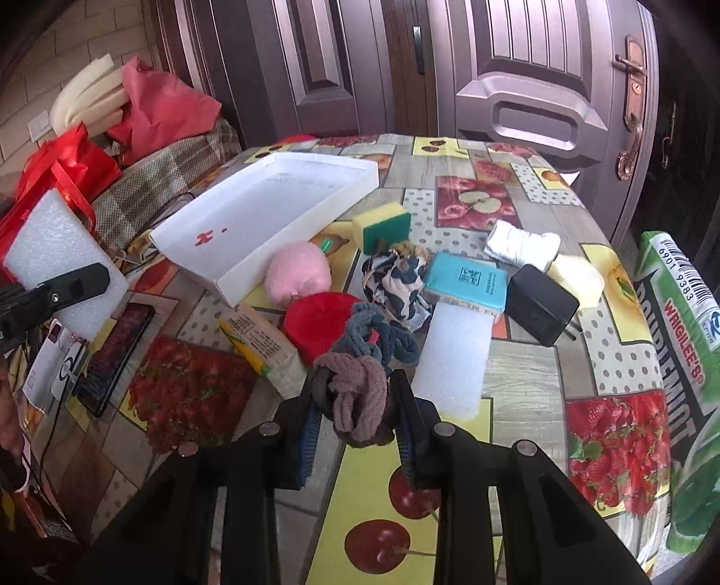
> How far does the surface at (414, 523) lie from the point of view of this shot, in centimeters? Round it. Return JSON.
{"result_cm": 13}
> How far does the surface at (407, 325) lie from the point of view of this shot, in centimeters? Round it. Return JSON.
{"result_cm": 22}
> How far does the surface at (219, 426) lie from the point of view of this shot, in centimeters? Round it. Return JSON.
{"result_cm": 19}
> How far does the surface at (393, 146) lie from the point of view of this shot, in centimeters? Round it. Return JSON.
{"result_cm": 54}
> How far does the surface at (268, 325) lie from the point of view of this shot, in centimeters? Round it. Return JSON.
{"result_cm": 19}
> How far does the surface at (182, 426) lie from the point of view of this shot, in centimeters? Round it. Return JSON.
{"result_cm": 19}
